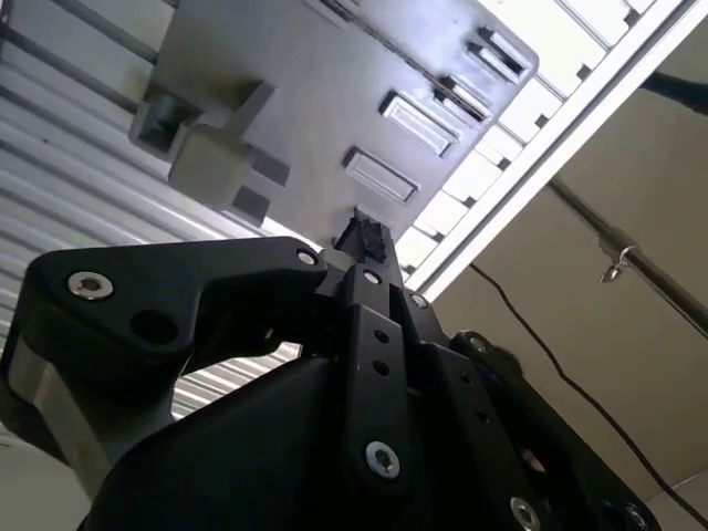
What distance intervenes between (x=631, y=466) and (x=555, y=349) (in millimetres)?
959

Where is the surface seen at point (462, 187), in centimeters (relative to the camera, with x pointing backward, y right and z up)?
(-34.9, 8.8, 6.2)

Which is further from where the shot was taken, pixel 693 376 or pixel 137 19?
pixel 693 376

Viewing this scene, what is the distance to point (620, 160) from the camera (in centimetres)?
115.9

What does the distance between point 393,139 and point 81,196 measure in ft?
0.816

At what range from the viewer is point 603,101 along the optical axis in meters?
0.313

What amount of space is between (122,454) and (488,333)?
1.526 m

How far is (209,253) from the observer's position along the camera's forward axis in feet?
0.302

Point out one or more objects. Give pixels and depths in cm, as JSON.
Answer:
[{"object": "tray", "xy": [333, 100], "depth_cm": 30.3}]

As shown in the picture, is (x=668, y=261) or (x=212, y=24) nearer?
(x=212, y=24)

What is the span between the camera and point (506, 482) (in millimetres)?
68

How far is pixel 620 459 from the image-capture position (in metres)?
1.971

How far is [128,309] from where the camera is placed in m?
0.069

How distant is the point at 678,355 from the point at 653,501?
102.9 cm

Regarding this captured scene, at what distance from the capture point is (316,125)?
0.312 metres

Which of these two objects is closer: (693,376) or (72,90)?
(72,90)

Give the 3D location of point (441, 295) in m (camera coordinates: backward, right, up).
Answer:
(-1.385, 0.282, -0.099)

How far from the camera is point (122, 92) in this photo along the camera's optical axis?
0.995 ft
